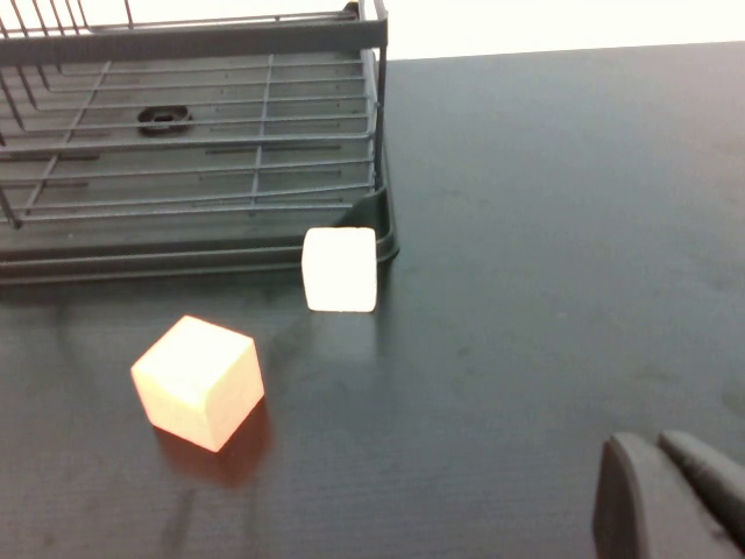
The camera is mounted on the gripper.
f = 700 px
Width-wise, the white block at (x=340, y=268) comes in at 3.9 cm.
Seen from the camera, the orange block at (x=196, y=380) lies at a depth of 29.7 cm.
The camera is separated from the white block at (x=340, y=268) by 37.2 cm.
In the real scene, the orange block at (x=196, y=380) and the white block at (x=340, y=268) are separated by 10.7 cm, point to point.
